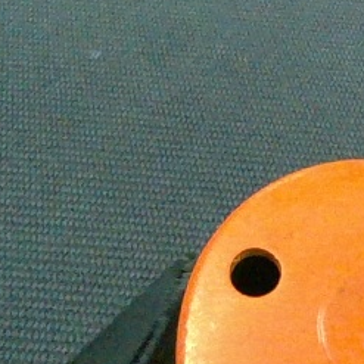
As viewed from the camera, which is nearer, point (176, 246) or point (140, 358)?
point (140, 358)

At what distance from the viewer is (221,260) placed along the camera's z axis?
7.8cm

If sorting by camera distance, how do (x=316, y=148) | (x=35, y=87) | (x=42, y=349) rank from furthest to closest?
(x=35, y=87) > (x=316, y=148) > (x=42, y=349)

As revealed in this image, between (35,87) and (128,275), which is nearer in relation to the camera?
(128,275)

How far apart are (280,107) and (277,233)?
95 mm

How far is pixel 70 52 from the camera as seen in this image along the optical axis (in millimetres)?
186

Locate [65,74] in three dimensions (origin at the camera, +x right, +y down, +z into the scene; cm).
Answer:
(-3.3, -3.2, 18.0)

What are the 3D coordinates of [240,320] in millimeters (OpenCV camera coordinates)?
(7, 17, 74)

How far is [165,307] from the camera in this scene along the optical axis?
0.274 feet

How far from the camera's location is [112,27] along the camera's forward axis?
191 mm

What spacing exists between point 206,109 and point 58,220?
5.0 centimetres

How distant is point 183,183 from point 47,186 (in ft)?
0.112

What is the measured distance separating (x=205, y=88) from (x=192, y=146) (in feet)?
0.070

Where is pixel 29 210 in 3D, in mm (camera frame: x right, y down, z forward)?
(-37, 7, 155)

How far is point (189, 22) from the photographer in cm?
19.0

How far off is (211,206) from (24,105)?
0.063 meters

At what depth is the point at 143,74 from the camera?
17.8 cm

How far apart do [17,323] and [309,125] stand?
0.088 meters

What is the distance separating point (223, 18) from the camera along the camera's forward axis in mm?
190

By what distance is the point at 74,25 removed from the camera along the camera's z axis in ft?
0.632

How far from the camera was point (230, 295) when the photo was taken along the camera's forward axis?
0.075 m

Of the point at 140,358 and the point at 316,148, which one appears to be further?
the point at 316,148

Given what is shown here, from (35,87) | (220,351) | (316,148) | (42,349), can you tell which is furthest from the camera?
(35,87)
